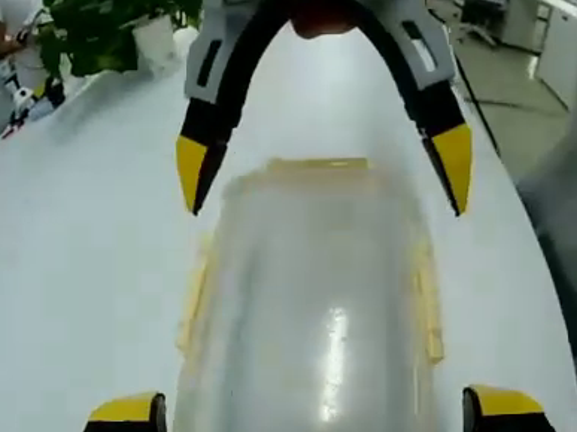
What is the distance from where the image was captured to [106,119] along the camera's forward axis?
1.512 ft

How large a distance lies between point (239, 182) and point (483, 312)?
0.238 metres

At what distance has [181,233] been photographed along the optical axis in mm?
269

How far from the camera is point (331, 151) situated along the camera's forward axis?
1.021 feet

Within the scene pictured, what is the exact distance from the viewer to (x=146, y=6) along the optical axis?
1.470 feet

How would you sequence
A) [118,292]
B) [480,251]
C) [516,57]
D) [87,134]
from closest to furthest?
[480,251] → [118,292] → [87,134] → [516,57]

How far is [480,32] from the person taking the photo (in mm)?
2429

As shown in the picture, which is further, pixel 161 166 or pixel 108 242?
pixel 161 166

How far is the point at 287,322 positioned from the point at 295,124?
9.02 inches

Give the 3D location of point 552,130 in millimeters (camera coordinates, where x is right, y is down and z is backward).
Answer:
(1747, -645, -1528)

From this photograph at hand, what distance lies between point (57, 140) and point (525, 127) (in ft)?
7.392

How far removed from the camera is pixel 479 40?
2.554 meters

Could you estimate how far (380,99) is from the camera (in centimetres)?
37.0

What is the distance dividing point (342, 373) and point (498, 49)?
3592mm

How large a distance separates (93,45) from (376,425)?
66.9 cm

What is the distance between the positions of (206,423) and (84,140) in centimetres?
46.8

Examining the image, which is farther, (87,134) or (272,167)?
(87,134)

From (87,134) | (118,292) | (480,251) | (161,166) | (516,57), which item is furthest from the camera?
(516,57)

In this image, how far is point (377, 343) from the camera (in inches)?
7.30

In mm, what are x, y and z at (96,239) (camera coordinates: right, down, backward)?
(-199, 19, -283)

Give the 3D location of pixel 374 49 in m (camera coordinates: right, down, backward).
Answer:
(0.143, -0.294, -0.484)

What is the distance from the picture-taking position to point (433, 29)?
0.116m

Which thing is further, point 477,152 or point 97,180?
point 97,180
